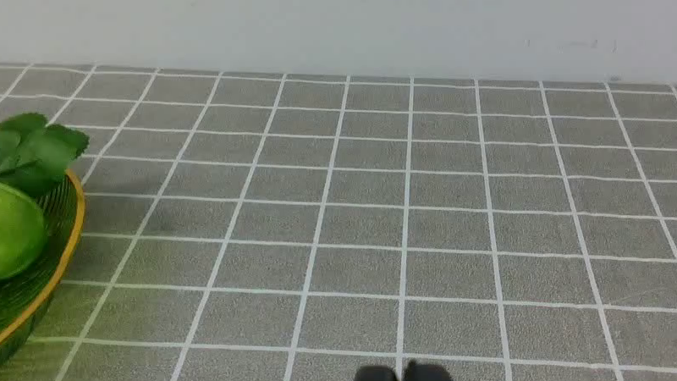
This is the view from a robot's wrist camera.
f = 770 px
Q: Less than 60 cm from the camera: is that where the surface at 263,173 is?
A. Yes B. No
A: A.
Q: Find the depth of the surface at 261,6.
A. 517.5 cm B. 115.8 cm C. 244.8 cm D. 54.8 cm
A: D.
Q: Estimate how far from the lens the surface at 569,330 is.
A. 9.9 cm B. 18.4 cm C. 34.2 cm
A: C.
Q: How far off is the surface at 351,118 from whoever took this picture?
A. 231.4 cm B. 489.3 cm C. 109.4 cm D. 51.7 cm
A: D.
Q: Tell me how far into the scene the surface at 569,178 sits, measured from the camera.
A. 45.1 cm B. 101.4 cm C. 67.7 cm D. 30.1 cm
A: A.
